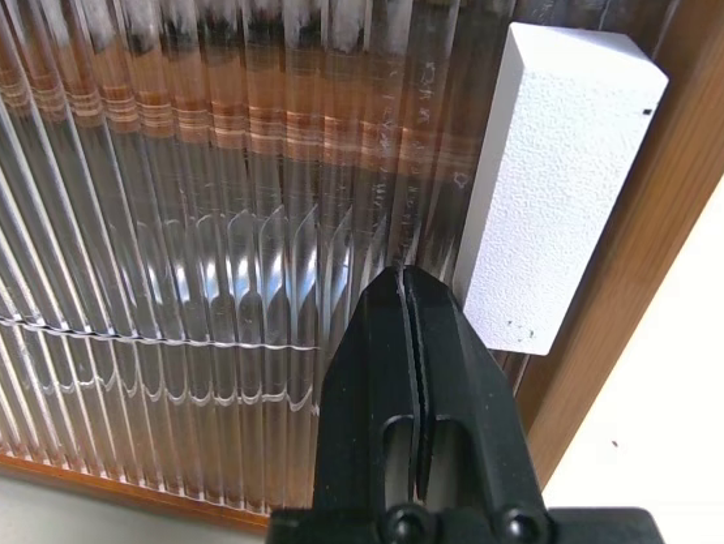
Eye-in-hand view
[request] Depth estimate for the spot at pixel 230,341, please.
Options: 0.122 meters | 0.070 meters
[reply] 0.122 meters
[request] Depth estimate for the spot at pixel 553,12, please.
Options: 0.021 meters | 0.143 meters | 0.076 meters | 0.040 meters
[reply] 0.076 meters
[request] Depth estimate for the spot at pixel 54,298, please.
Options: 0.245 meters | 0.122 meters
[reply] 0.122 meters
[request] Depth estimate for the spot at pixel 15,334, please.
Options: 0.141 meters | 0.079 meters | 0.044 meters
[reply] 0.141 meters
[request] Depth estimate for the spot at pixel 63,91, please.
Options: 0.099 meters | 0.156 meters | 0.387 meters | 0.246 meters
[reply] 0.099 meters
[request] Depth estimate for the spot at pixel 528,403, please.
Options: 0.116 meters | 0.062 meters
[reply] 0.116 meters
